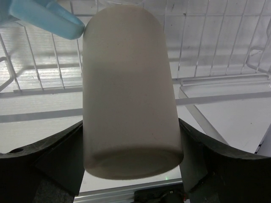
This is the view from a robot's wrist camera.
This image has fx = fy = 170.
<question>How far does the tan brown cup at column 129, row 93 sit from the gripper fingertips, in centimeters?</question>
<answer>The gap between the jaw tips and the tan brown cup at column 129, row 93 is about 5.4 centimeters.</answer>
